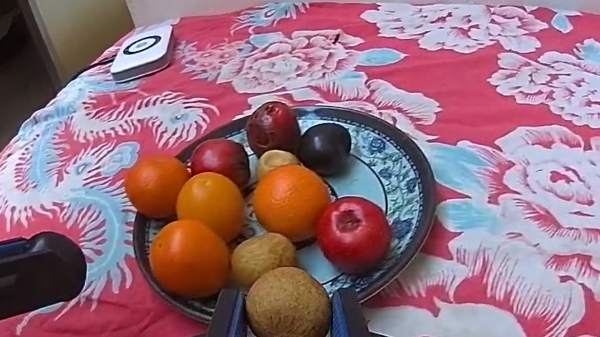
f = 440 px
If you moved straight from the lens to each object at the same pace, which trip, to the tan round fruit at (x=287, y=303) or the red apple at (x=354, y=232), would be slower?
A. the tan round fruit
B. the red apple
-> B.
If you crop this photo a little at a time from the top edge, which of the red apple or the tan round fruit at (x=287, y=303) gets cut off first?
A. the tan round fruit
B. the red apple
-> B.
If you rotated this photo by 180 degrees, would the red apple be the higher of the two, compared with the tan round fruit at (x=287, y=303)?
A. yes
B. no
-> B.
